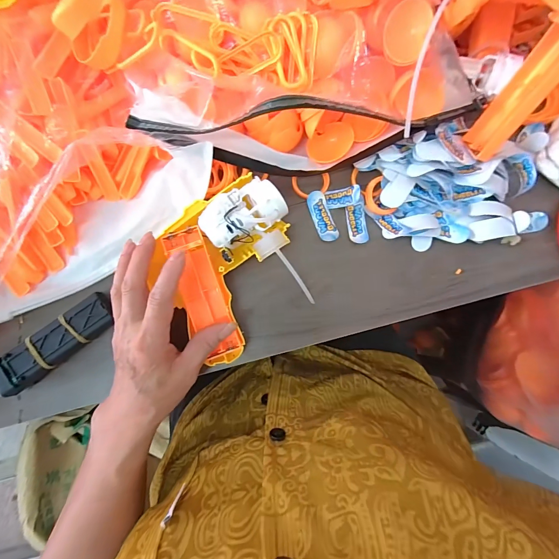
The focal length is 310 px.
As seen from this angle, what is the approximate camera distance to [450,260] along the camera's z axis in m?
0.292

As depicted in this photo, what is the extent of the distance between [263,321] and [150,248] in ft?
0.385

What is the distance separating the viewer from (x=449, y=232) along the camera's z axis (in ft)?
0.957

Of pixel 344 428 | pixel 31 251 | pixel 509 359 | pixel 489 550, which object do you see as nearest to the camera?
pixel 489 550

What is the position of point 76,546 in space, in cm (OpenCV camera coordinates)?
(-16.0, 21.0, 24.0)

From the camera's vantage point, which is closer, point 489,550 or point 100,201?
point 489,550

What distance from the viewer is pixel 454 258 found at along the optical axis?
29.2 centimetres

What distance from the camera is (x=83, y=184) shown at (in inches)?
11.19

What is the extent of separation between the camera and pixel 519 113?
0.852 ft

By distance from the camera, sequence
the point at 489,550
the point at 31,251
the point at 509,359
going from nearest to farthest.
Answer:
the point at 489,550
the point at 31,251
the point at 509,359

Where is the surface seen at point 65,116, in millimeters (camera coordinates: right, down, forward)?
(-180, -136, 256)

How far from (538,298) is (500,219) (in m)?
0.280

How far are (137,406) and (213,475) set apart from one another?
7.4cm

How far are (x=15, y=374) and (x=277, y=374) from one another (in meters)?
0.230

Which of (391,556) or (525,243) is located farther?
(525,243)

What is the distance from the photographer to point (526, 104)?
0.831 feet

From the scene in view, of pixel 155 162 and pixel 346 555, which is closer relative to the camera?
pixel 346 555

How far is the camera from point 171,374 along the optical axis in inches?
9.13

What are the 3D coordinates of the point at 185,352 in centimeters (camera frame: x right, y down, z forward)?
(-7.5, 5.8, 24.5)

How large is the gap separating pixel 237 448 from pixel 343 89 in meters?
0.296

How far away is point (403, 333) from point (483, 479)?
932 millimetres

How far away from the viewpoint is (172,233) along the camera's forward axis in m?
0.259

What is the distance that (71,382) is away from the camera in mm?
300
